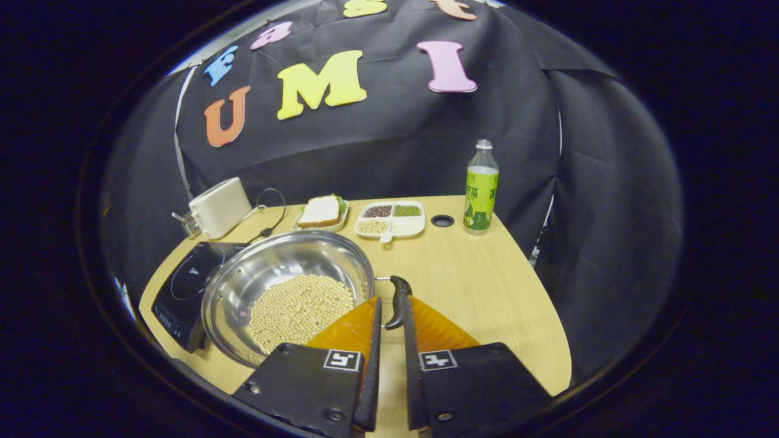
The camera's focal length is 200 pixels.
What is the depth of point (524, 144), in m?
0.542
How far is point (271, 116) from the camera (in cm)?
56.4
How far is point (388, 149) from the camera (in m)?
0.640
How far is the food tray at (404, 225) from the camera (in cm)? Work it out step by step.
Real span ≈ 16.5 cm
Edge pixels: (355, 224), (425, 218)
Apparent span = √((425 − 355)² + (224 − 218)²) = 70 px
Distance = focal length × real span ÷ apparent span = 200 × 16.5 ÷ 70 = 47.1 cm
